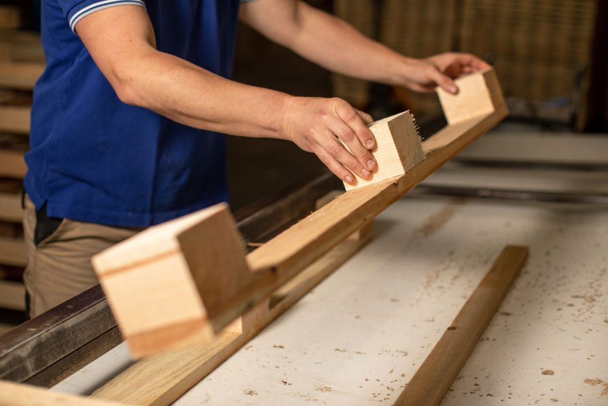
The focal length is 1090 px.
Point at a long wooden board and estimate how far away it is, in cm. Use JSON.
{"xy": [361, 201], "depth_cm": 153.9}
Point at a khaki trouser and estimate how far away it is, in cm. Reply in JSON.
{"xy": [63, 259], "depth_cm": 216.1}
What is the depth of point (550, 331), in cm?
191.8
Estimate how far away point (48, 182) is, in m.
2.105
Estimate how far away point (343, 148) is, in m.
1.623
